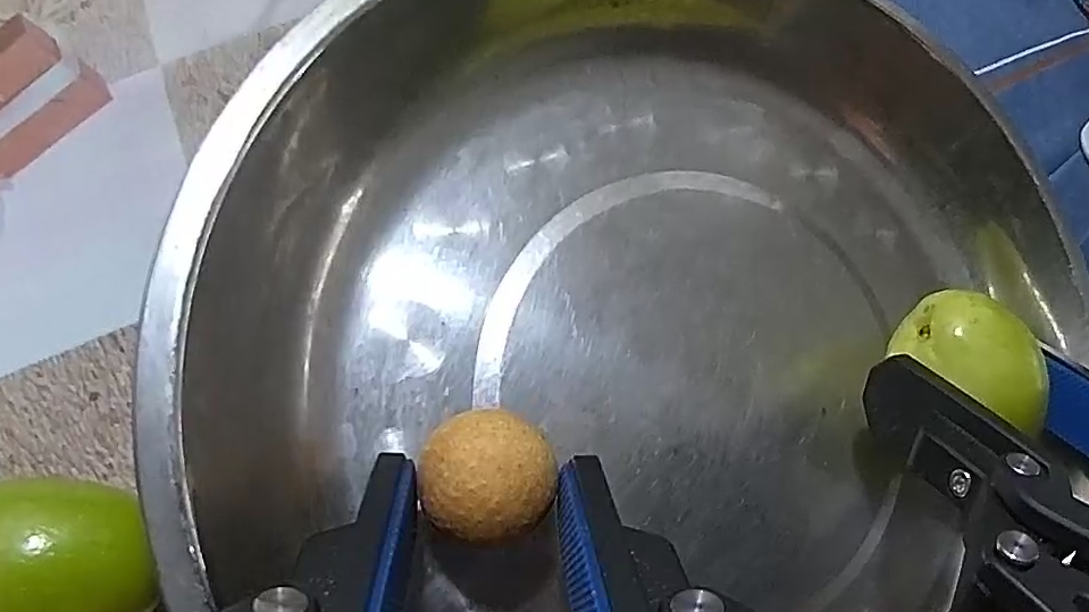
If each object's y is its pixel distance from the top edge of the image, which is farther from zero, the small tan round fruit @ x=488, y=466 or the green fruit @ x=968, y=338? the small tan round fruit
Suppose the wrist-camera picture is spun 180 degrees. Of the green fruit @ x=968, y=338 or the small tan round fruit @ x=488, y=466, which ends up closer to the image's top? the small tan round fruit
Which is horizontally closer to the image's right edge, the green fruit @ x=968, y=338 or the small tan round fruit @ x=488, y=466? the green fruit
